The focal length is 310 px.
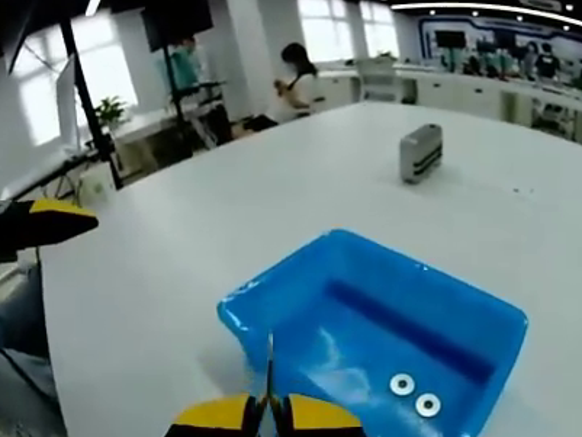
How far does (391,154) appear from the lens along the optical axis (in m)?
0.56

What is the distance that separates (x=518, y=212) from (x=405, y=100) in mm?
2703

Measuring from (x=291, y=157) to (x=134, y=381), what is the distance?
1.640 feet

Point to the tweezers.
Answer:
(270, 376)

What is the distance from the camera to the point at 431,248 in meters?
0.29

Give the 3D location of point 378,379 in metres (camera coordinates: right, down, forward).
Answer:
(0.059, 0.103, 0.175)

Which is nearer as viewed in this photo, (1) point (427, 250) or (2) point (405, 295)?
(2) point (405, 295)

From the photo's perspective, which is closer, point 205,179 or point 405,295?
point 405,295

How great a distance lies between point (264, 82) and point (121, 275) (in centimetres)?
399.1

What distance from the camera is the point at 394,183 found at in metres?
0.44

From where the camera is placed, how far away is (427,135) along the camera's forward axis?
0.42m

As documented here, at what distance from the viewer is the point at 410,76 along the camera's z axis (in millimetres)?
2472

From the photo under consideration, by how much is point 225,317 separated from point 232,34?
16.793 feet

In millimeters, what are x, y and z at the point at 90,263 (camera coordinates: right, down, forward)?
(-281, 58, 363)

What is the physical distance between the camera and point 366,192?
1.396 feet

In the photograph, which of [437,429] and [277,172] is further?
[277,172]

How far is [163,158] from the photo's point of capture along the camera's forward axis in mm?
2742

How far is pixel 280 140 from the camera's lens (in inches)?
29.15
